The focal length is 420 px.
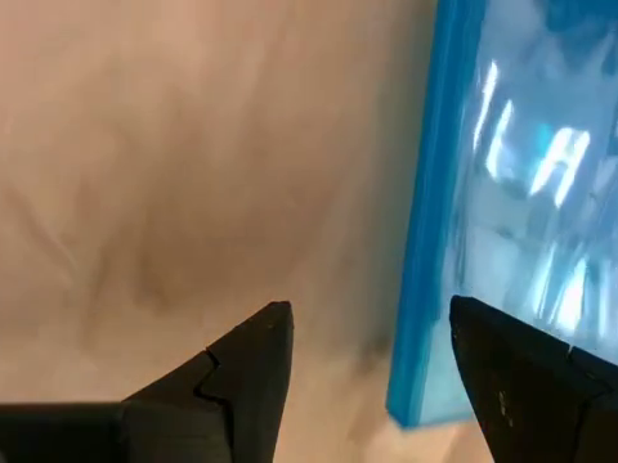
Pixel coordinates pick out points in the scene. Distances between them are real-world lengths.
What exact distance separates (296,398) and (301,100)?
0.092m

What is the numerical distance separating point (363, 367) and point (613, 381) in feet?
0.289

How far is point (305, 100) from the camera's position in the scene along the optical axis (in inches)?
4.59

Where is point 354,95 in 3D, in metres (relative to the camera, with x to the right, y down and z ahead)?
(0.013, -0.039, 0.121)

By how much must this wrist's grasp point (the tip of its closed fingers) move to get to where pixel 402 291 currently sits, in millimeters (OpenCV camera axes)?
(15, 0, 27)

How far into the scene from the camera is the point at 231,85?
110 millimetres

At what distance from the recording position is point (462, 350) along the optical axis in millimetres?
96

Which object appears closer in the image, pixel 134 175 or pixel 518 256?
pixel 134 175

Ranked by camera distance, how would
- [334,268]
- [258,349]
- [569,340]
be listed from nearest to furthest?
1. [258,349]
2. [334,268]
3. [569,340]

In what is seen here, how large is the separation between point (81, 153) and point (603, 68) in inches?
6.54

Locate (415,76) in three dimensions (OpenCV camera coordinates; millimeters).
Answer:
(33, -47, 126)

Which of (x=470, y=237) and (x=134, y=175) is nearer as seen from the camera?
(x=134, y=175)

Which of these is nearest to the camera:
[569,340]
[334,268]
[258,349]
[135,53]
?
[258,349]

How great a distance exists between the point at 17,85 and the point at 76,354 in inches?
2.62

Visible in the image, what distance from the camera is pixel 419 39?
0.406 ft

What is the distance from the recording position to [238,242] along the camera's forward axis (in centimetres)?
11.8

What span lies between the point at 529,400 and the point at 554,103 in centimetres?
10.9

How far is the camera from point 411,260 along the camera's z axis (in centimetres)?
13.3

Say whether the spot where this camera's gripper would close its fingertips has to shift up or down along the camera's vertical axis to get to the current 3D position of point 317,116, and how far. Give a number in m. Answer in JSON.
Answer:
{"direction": "up", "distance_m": 0.053}

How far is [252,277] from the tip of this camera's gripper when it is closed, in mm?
35

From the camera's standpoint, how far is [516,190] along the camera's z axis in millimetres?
141

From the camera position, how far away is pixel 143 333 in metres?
0.115

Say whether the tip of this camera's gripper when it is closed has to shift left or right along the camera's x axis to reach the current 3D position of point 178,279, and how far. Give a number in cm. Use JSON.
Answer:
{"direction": "left", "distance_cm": 5.1}

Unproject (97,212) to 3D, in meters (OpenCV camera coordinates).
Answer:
(-0.052, -0.005, 0.106)

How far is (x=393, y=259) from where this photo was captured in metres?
0.136

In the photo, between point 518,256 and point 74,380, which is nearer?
point 74,380

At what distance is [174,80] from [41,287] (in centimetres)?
6.1
